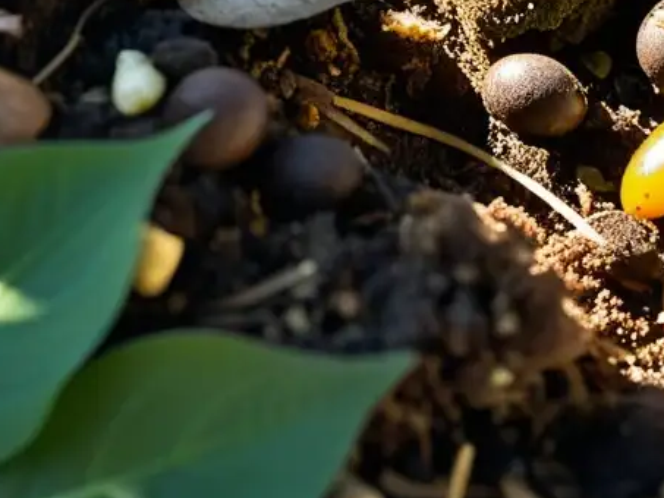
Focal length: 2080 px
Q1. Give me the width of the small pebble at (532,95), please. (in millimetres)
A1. approximately 9 millimeters

